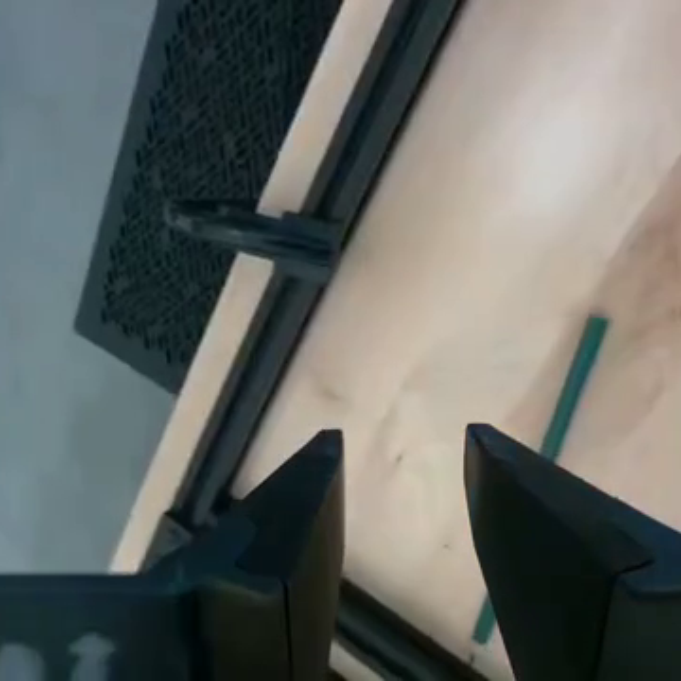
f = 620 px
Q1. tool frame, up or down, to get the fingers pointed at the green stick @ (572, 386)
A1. Down

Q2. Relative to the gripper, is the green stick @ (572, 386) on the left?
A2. Nope

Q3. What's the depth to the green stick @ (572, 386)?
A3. 243 mm

